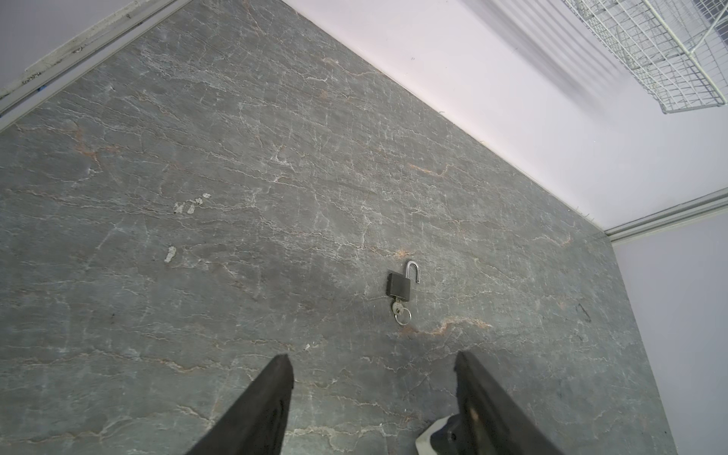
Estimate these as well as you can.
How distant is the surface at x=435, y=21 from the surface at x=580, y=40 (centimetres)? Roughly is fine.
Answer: About 27 centimetres.
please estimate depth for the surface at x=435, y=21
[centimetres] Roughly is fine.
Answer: It's about 49 centimetres away.
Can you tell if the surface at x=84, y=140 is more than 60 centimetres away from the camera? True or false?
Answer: false
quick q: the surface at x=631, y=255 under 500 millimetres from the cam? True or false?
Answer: false
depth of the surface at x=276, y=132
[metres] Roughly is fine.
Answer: The depth is 0.36 metres.
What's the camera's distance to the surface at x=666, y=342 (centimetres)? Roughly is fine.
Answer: I'd estimate 59 centimetres.
